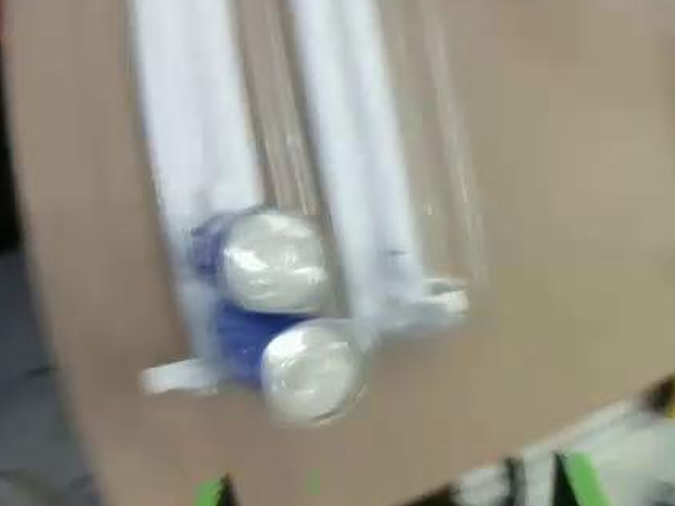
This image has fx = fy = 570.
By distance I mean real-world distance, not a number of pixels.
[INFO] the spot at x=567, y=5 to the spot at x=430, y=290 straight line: 340 millimeters
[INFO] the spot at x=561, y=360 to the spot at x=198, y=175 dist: 366 millimeters
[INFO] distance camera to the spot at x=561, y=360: 510 millimeters
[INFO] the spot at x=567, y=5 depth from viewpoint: 527 millimeters
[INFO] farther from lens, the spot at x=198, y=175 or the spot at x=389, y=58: the spot at x=389, y=58
